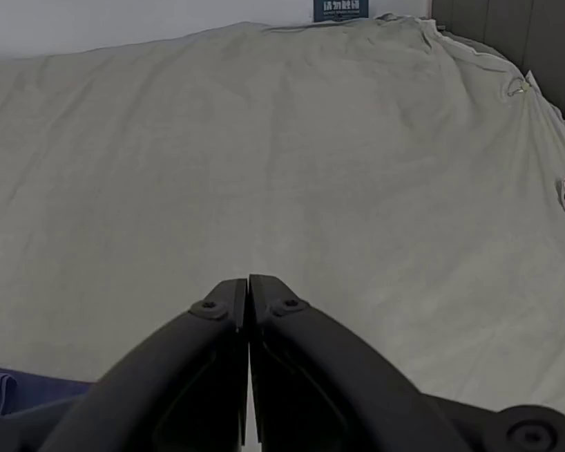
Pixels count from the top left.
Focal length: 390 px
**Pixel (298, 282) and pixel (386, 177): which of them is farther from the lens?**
Looks like pixel (386, 177).

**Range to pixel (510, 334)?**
Estimated at 35.1 cm.

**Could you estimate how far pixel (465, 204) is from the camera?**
The camera is 46.7 cm from pixel (465, 204).

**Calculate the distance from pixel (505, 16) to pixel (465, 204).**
That's roughly 49.5 cm.

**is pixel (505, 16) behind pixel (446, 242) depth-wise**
yes

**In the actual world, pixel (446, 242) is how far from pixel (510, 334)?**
Looks like 13.1 cm.

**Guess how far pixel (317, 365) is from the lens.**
7.6 cm, roughly.

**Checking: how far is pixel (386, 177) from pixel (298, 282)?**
Estimated: 19.9 cm.

